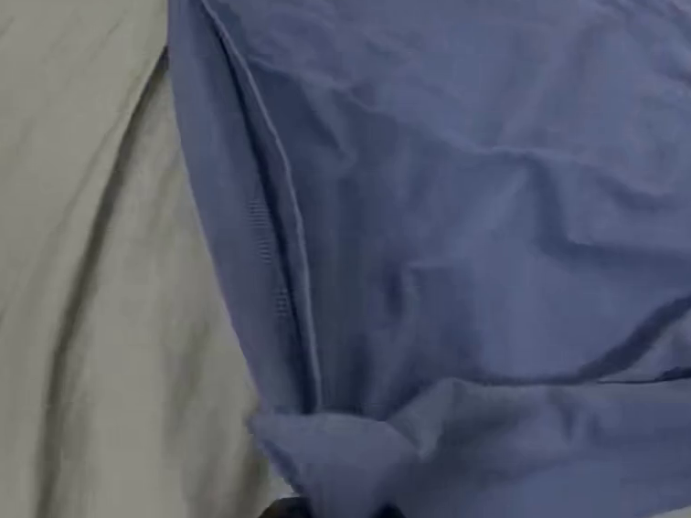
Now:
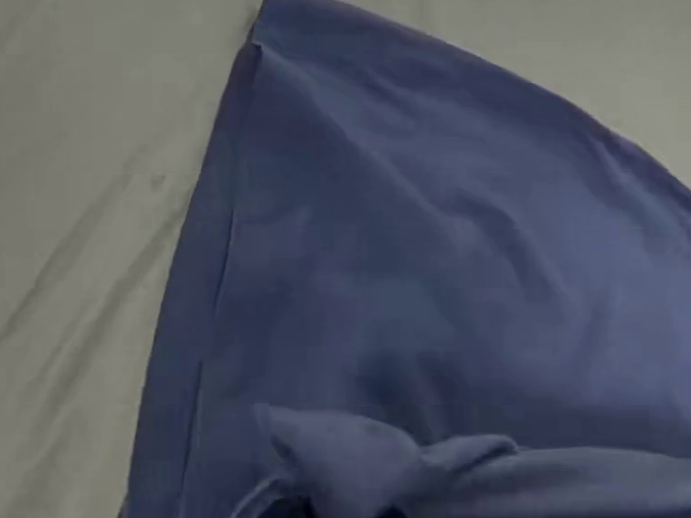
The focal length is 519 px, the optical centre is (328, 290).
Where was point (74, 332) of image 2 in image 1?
[117, 23]
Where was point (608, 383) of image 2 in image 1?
[464, 5]
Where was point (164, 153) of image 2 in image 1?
out of view
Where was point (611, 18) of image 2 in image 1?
out of view
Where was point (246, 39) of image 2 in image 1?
out of view
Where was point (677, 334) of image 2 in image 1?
out of view
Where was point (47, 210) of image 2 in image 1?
out of view
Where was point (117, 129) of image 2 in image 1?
out of view
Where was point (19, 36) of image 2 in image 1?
out of view
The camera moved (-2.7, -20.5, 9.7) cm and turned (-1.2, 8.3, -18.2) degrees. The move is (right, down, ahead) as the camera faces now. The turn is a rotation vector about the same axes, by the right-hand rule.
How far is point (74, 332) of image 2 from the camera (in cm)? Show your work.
Same point in image 1: (117, 23)
Lens distortion: too large to triangulate
Depth ≈ 13.9 cm
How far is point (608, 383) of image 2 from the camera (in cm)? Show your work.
Same point in image 1: (464, 5)
Lens distortion: too large to triangulate
Depth ≈ 21.3 cm
